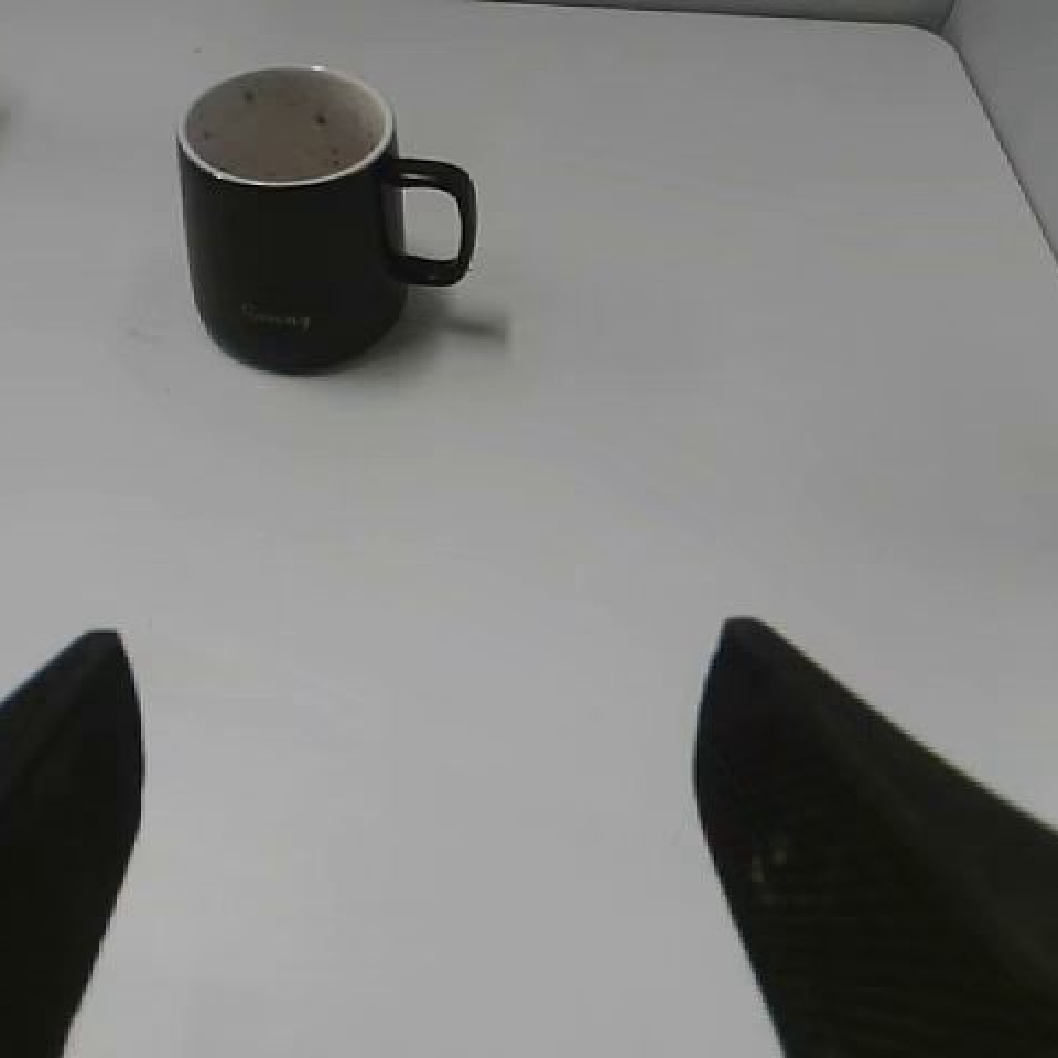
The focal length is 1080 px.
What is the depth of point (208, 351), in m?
0.445
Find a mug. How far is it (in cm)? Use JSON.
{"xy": [338, 281], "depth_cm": 40.7}
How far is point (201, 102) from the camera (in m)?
0.407
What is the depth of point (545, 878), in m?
0.316
